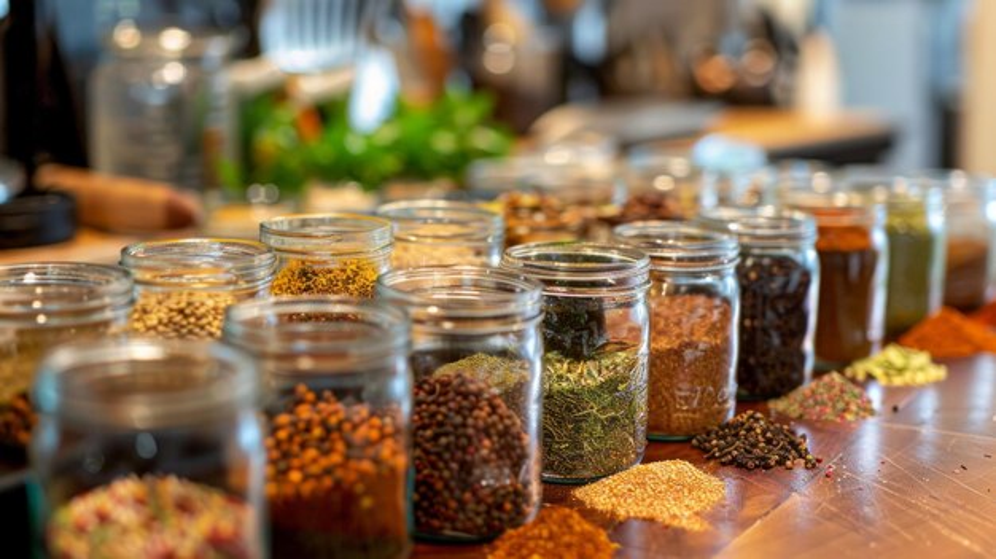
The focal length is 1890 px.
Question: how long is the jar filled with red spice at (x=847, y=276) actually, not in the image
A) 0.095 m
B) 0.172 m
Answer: A

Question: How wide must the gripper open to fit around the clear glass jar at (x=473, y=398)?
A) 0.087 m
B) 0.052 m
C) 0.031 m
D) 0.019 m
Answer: B

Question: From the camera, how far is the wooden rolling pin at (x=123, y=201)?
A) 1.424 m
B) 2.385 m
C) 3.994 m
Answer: A

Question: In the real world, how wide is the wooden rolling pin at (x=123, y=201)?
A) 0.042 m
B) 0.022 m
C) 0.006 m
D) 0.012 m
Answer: A

